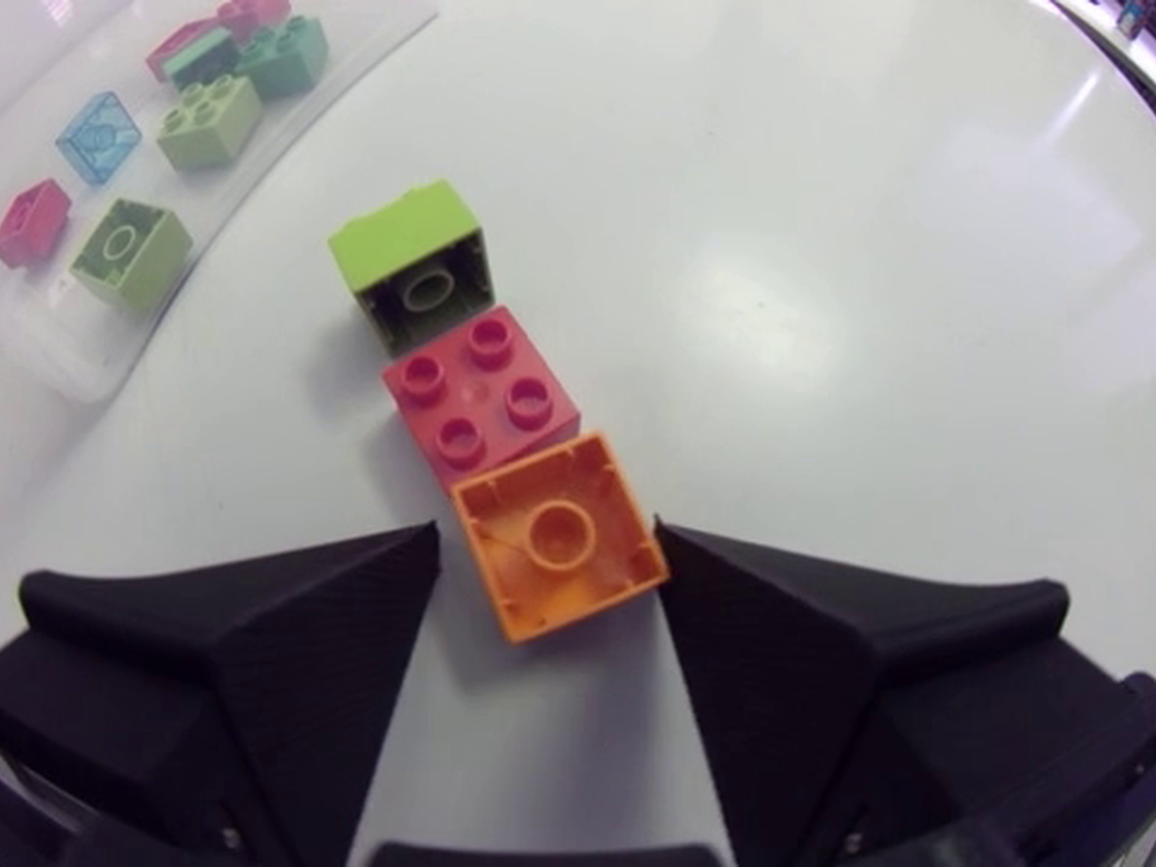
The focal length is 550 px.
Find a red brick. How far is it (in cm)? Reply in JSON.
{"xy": [482, 398], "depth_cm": 11.2}
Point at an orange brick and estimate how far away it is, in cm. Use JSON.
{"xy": [555, 535], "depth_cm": 10.1}
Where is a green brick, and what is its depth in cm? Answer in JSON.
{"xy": [417, 251], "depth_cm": 11.3}
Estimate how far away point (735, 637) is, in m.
0.07
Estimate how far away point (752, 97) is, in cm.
17.7
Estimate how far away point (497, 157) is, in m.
0.17
